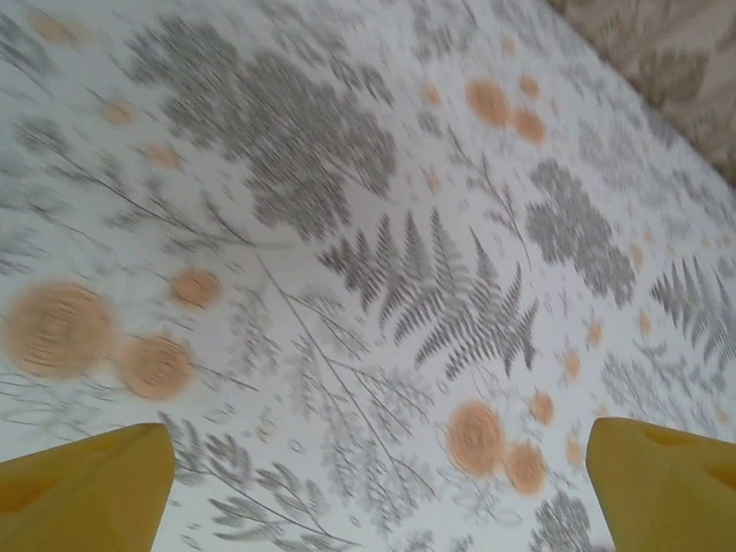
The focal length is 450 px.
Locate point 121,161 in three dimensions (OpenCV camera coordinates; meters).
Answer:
(-0.118, -0.054, 0.210)

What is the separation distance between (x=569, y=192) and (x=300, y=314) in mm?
245

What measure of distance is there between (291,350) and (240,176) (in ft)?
0.31

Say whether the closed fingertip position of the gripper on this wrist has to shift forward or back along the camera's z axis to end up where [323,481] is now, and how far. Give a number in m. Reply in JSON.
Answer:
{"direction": "forward", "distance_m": 0.122}

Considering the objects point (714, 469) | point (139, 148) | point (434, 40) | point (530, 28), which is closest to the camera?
point (714, 469)

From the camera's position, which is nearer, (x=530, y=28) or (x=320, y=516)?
(x=320, y=516)

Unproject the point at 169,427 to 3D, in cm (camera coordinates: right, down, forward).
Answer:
(-8.8, 6.5, 19.2)

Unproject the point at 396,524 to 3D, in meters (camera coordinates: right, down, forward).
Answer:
(0.012, 0.126, 0.226)

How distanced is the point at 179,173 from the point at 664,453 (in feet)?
0.73

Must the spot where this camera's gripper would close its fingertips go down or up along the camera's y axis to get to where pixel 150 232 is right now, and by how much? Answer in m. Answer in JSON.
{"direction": "up", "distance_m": 0.055}

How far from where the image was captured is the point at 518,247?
31.3 centimetres

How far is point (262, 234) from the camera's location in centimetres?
23.2

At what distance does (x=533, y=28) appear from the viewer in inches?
15.23

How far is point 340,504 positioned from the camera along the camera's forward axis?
21.6 centimetres

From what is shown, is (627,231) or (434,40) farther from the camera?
(627,231)

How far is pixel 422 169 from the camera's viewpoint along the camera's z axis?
29.1 centimetres

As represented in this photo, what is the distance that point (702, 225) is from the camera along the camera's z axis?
1.419ft

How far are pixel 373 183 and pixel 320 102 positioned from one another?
5.8 centimetres

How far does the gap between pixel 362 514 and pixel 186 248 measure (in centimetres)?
15.6

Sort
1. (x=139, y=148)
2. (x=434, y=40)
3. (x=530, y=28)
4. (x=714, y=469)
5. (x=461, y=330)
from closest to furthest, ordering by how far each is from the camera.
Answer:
1. (x=714, y=469)
2. (x=139, y=148)
3. (x=461, y=330)
4. (x=434, y=40)
5. (x=530, y=28)

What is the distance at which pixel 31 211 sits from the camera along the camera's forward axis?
0.19 metres

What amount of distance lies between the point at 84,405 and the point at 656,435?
0.20 meters

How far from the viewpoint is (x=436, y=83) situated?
1.038 feet

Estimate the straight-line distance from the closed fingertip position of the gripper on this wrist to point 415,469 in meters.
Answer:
0.16

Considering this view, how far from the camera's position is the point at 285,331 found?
0.23 metres

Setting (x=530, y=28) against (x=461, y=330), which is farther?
(x=530, y=28)

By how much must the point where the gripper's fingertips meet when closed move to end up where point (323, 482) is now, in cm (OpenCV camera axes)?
(-2.5, 6.5, 12.2)
